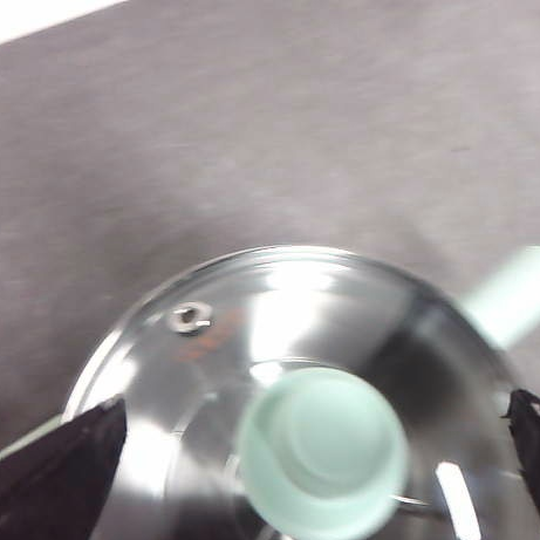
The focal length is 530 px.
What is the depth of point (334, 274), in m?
0.211
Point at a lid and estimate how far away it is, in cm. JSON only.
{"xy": [316, 340], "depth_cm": 21.4}
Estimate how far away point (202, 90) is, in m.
0.430
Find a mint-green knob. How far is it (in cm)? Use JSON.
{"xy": [322, 439], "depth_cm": 13.6}
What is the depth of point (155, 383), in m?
0.191
